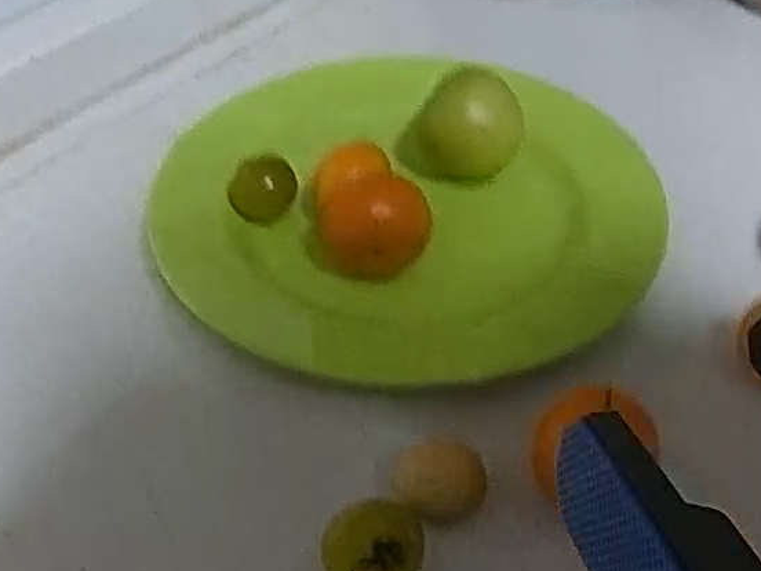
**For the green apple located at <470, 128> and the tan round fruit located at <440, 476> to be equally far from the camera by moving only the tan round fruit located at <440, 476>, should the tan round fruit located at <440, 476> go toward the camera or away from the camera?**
Away from the camera.

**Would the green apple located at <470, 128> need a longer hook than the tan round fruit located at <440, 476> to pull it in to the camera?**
Yes.

